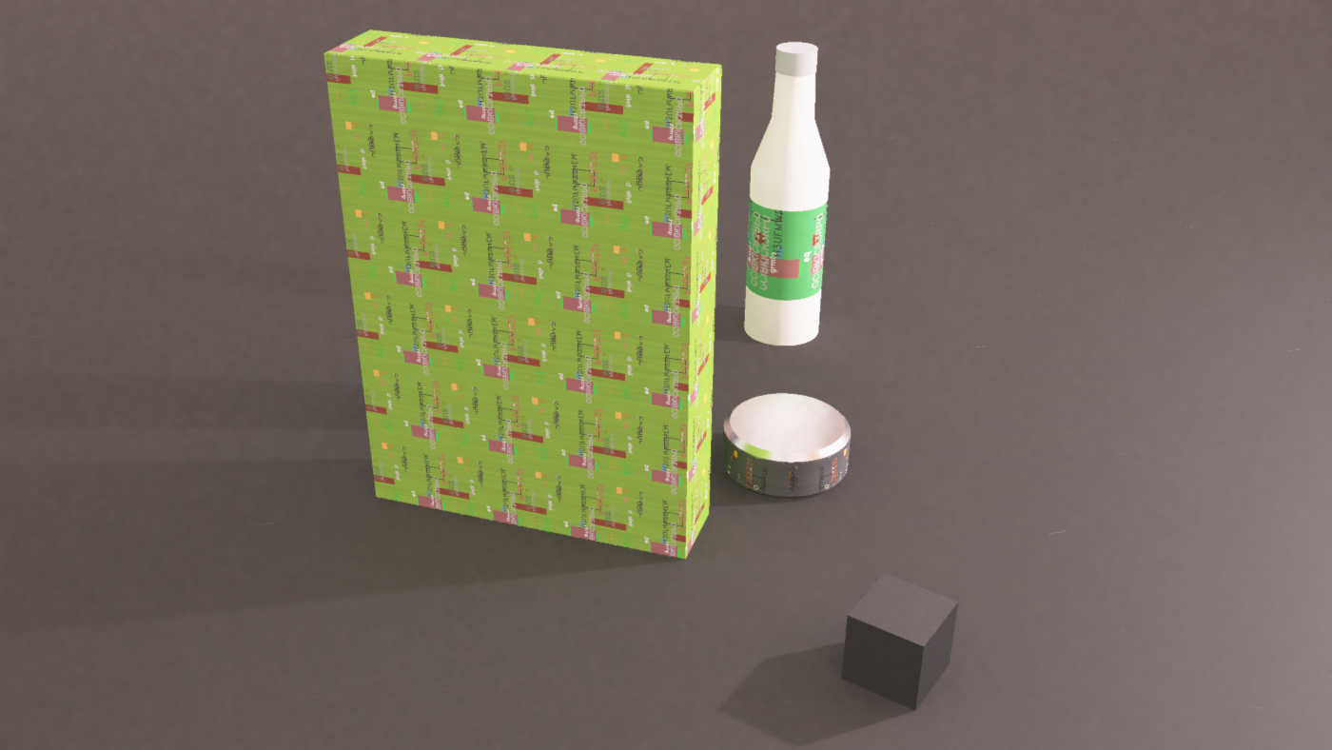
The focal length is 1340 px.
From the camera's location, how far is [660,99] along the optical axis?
0.684 meters

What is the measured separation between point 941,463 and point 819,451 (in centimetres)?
10.4

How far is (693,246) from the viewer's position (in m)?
0.721

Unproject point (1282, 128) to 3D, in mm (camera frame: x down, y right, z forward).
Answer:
(-285, 712, 1544)

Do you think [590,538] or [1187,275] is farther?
[1187,275]

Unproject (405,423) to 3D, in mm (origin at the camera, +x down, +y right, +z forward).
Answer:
(30, -163, 838)

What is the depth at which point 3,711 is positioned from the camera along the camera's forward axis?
701 mm

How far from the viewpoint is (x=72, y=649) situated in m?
0.744

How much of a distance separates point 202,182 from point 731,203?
54.1cm

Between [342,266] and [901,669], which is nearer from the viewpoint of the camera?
[901,669]

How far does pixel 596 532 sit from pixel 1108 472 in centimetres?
35.5

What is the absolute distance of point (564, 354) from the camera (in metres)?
0.776

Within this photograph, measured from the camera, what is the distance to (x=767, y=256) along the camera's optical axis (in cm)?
103.3

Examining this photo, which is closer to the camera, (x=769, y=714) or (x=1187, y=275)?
(x=769, y=714)

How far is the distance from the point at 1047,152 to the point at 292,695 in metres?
1.057

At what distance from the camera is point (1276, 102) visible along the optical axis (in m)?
1.629

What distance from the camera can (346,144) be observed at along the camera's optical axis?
0.755 meters
